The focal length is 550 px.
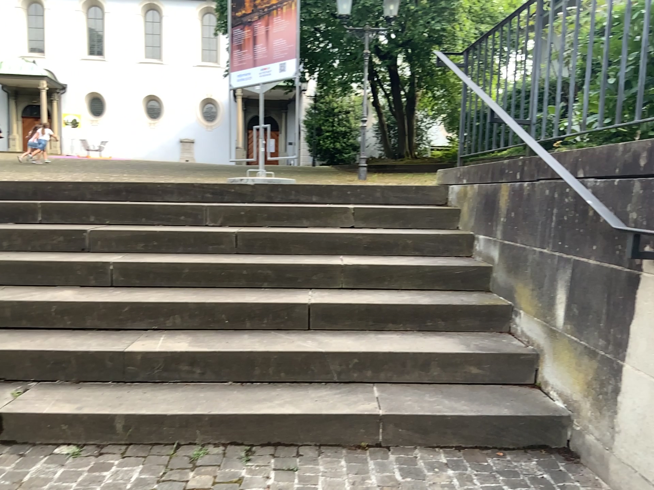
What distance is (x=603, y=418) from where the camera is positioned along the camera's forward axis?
1.91 meters

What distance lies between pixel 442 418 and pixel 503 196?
1.27m

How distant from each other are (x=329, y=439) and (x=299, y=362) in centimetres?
40

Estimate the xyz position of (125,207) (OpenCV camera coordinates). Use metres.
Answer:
(-1.39, -0.27, 3.86)

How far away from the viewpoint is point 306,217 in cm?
368

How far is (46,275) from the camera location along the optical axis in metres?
3.08

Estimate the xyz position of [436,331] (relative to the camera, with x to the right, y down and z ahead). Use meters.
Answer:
(0.55, 0.41, 2.61)

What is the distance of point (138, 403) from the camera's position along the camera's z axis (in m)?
2.24

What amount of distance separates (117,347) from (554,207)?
6.67 ft

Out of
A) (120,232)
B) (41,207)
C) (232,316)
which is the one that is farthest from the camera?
(41,207)

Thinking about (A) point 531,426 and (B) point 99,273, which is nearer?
(A) point 531,426

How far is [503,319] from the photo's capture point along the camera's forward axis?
2715 mm

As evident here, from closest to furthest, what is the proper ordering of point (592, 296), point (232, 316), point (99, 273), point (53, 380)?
point (592, 296) → point (53, 380) → point (232, 316) → point (99, 273)

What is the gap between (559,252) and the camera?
227 centimetres

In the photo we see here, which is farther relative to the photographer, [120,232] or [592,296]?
[120,232]

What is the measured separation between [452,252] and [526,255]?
740 millimetres

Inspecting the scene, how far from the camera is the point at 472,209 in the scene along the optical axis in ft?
11.0

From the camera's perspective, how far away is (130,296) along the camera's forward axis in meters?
2.90

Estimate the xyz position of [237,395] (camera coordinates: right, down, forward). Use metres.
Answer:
(-0.36, 0.64, 2.32)

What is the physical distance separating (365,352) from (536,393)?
741 mm

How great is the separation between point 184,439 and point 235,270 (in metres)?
1.14

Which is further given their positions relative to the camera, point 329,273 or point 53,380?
point 329,273

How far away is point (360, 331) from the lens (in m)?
2.59
